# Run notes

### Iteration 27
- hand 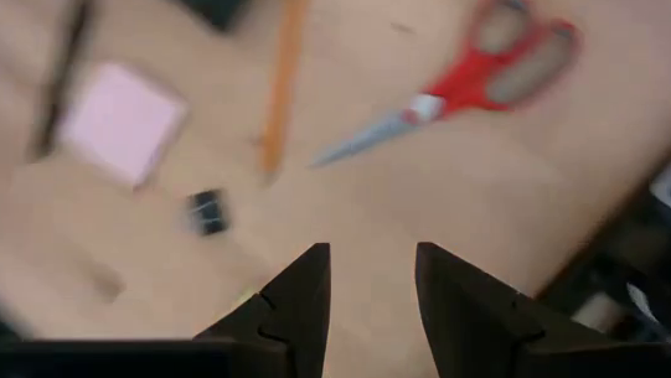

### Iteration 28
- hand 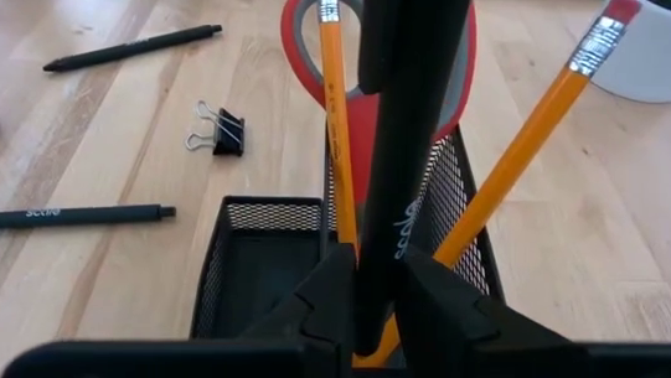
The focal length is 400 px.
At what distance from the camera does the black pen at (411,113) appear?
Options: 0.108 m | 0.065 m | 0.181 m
0.065 m
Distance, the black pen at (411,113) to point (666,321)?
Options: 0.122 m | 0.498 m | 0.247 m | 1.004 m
0.247 m
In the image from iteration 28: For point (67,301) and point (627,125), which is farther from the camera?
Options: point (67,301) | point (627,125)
point (627,125)
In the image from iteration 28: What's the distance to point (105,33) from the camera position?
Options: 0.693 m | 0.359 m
0.359 m
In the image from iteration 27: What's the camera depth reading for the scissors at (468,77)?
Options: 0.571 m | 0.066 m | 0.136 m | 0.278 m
0.278 m
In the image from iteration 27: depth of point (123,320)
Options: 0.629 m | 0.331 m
0.331 m
